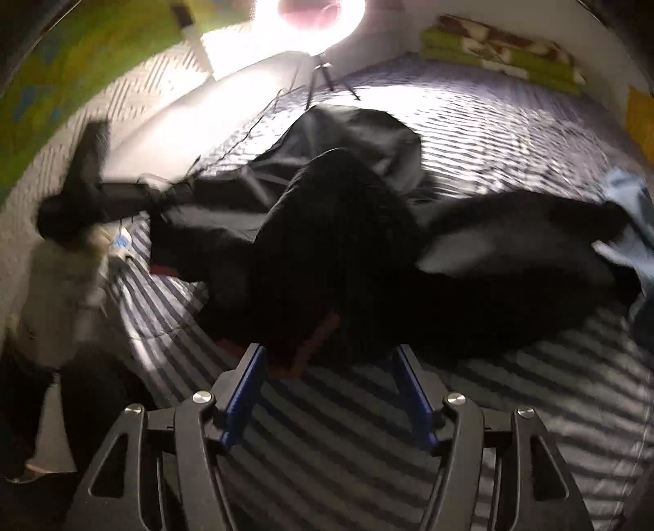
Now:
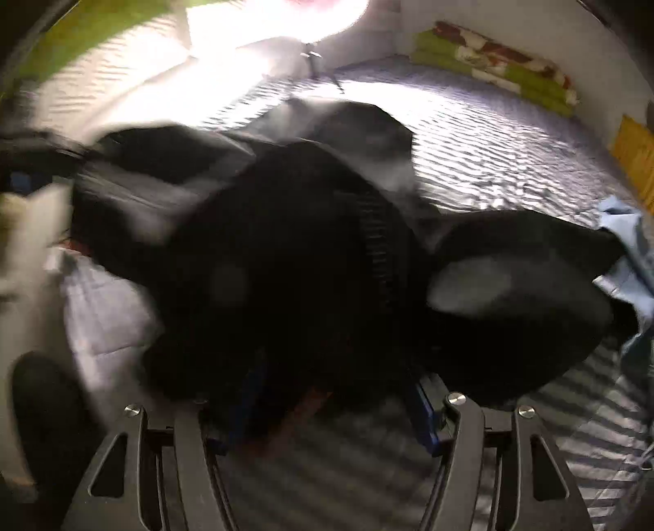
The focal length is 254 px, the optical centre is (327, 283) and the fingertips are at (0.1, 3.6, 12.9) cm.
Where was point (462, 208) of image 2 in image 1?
[463, 193]
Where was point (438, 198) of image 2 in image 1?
[442, 187]
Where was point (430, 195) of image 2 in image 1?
[435, 185]
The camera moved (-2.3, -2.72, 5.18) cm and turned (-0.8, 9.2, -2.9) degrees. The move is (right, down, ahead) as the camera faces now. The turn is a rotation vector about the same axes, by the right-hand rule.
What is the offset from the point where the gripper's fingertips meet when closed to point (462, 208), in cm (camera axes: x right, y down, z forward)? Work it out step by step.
Match in image 1: (463, 193)
Lens distortion: too large to triangulate
Estimated depth ≈ 28.4 cm
Right of the camera ≈ 17.4 cm
Down from the camera ≈ -9.8 cm
From the fingertips = (right, down, depth) - fingertips = (17.4, -9.8, 28.4) - (0.1, 3.6, 12.9) = (17.3, -13.4, 15.5) cm
Between the fingers? no
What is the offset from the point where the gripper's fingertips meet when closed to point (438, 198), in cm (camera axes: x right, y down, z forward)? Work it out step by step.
Match in image 1: (442, 187)
Lens distortion: too large to triangulate
Estimated depth ≈ 29.7 cm
Right of the camera ≈ 14.5 cm
Down from the camera ≈ -11.2 cm
From the fingertips = (right, down, depth) - fingertips = (14.5, -11.2, 29.7) - (0.1, 3.6, 12.9) = (14.4, -14.8, 16.8) cm
Between the fingers? no
